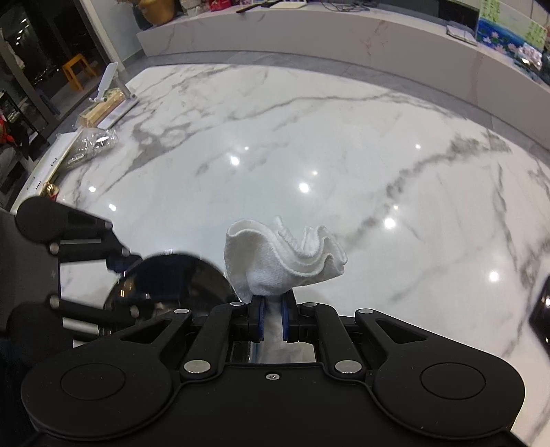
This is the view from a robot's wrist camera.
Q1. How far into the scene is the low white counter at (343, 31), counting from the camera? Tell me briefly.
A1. The range from the camera to the low white counter at (343, 31) is 98.5 centimetres.

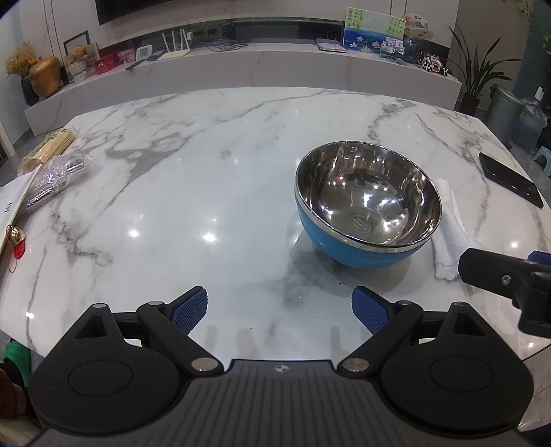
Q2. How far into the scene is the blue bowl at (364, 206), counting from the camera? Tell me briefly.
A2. The range from the camera to the blue bowl at (364, 206) is 24.2 centimetres.

